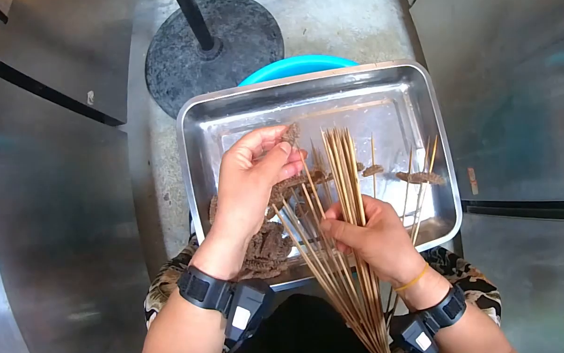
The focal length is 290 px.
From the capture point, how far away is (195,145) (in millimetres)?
409

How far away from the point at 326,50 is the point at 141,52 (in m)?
0.587

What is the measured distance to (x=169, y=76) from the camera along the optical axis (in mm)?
736

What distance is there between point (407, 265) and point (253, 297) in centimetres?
15.4

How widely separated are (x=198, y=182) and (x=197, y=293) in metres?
0.181

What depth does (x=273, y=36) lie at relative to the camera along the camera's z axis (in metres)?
0.754

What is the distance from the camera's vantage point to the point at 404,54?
78.5cm

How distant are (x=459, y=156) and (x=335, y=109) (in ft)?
1.278

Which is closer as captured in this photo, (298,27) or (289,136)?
(289,136)

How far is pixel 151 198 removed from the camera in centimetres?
77.5

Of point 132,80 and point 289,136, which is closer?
point 289,136

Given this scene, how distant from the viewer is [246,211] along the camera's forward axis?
276 millimetres

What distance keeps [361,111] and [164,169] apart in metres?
0.586

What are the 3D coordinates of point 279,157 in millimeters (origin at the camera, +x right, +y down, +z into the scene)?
(-3, -19, 302)

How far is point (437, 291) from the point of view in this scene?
25.4 cm

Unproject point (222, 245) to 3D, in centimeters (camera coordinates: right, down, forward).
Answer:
(-5.9, 6.6, 27.0)

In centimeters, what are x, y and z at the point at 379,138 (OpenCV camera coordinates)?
(15.5, -5.8, 43.5)

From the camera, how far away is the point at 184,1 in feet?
1.577

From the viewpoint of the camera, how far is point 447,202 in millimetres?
398

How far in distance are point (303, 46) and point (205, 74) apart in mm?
301

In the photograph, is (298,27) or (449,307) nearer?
(449,307)
